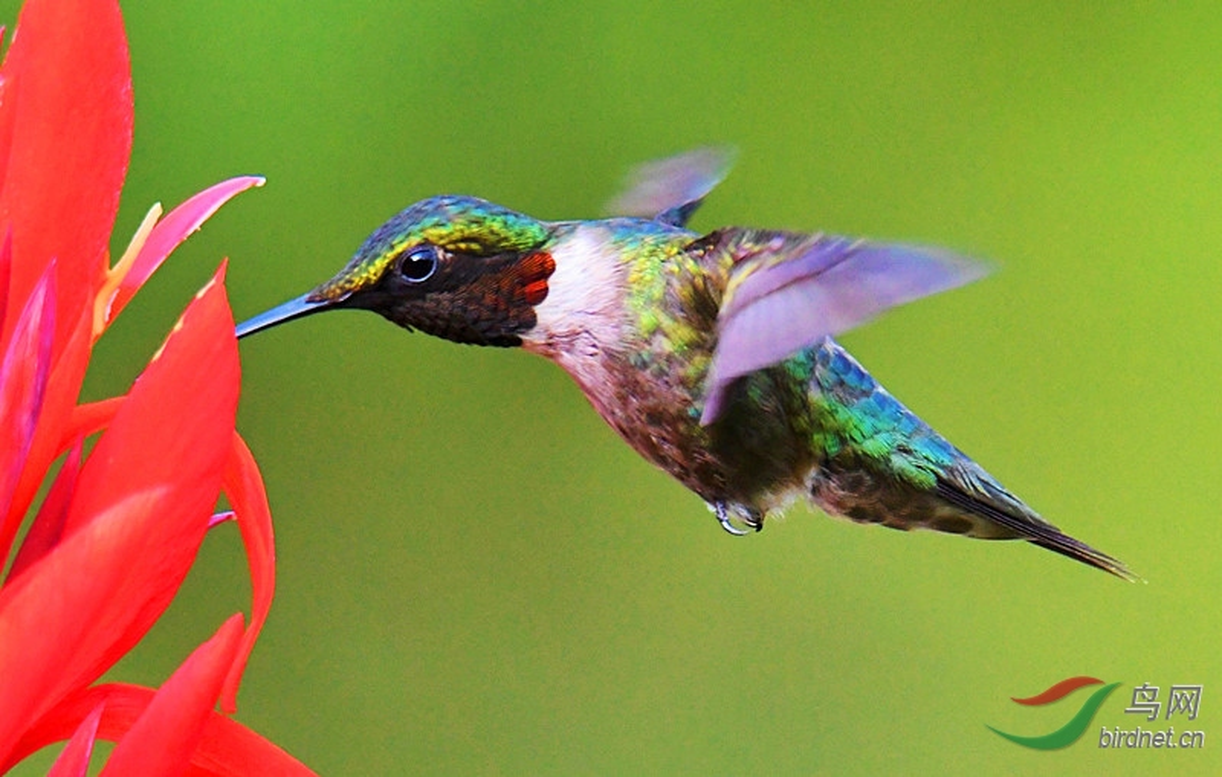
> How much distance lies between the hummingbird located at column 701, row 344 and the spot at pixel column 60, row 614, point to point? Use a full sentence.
distance from the hummingbird located at column 701, row 344 to the spot at pixel column 60, row 614 is roughly 10.6 cm
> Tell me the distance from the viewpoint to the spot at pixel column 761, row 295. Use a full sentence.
In this image, the depth of the spot at pixel column 761, row 295 is roughly 19.5 cm.
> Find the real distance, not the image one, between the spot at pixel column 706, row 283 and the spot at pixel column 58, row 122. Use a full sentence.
The direct distance between the spot at pixel column 706, row 283 and the spot at pixel column 58, row 122 works out to 9.7 cm.
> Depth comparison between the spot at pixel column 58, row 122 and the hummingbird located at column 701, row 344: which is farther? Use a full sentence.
Of the spot at pixel column 58, row 122 and the hummingbird located at column 701, row 344, the one with the larger depth is the hummingbird located at column 701, row 344.
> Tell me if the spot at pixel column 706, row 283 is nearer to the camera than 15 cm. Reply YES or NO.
NO
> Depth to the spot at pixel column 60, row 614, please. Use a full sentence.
The camera is separated from the spot at pixel column 60, row 614 by 11.7 cm.
